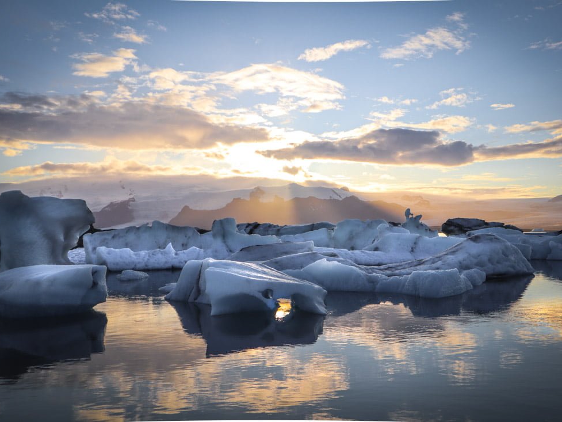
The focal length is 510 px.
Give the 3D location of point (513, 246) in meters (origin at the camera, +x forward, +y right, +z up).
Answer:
(12.27, 5.68, -0.86)

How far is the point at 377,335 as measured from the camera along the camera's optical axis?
5394 mm

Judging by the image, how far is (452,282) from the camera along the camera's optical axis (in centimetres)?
879

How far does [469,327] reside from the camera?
19.0ft

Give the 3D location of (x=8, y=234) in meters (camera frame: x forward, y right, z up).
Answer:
(10.01, -5.34, -0.46)

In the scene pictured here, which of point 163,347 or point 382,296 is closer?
point 163,347

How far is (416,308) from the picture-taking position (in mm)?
7374

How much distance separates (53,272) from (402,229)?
13965mm

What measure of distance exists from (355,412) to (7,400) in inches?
93.2

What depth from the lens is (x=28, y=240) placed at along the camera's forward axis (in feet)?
32.8

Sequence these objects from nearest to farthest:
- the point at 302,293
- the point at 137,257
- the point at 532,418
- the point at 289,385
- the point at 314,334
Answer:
the point at 532,418
the point at 289,385
the point at 314,334
the point at 302,293
the point at 137,257

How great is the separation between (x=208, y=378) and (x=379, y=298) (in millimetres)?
5318

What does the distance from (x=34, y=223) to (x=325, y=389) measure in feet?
27.5

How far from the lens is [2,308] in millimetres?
7274

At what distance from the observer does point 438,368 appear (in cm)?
404

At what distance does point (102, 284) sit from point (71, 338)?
2017 millimetres

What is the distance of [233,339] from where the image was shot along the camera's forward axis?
536 cm

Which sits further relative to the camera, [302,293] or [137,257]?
[137,257]

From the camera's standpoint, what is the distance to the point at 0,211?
32.9 ft

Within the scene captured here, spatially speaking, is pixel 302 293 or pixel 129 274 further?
pixel 129 274

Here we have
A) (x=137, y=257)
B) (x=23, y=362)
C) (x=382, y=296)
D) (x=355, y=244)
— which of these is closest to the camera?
(x=23, y=362)

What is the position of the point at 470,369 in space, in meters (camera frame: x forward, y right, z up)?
(4.03, 1.52, -1.27)

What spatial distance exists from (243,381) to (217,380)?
0.20 metres
